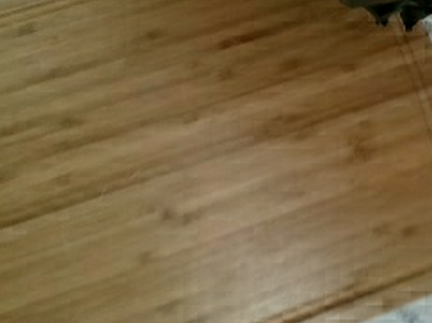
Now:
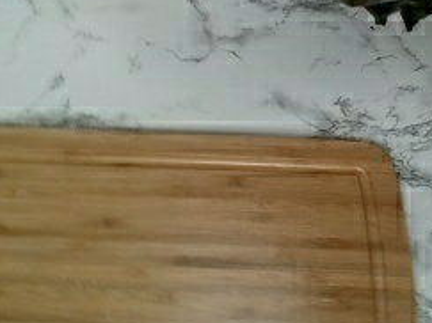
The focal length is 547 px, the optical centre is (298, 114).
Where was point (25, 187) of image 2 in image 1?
[64, 30]
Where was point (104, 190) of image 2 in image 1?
[135, 11]
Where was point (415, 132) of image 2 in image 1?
out of view
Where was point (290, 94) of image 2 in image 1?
out of view
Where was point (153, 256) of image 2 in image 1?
[202, 47]
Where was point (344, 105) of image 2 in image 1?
out of view
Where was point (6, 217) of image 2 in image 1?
[59, 60]
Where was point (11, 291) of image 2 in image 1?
[94, 115]
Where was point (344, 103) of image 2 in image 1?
out of view
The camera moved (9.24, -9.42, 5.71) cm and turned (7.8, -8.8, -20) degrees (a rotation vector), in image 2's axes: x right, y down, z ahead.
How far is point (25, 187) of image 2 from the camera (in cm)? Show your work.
Match in image 1: (64, 30)
Lens distortion: small
With the camera's turn undone = (64, 30) rotated by (-7.8, 8.8, 20) degrees = (187, 50)
Parallax in x = 187 − 25 = 162 px
Pixels from centre = 187 − 298 = -111 px
Depth = (focal length × move right − pixels from centre × move ahead) / parallax = (547 × 9.24 − (-111) × 5.71) / 162 = (5054.28 − (-633.81)) / 162 = 5688.09 / 162 = 35.1 cm
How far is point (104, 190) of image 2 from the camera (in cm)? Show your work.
Match in image 1: (135, 11)
Lens distortion: small
With the camera's turn undone = (135, 11) rotated by (-7.8, 8.8, 20) degrees = (254, 54)
Parallax in x = 254 − 104 = 150 px
Pixels from centre = 254 − 298 = -44 px
Depth = (focal length × move right − pixels from centre × move ahead) / parallax = (547 × 9.24 − (-44) × 5.71) / 150 = (5054.28 − (-251.24)) / 150 = 5305.52 / 150 = 35.4 cm
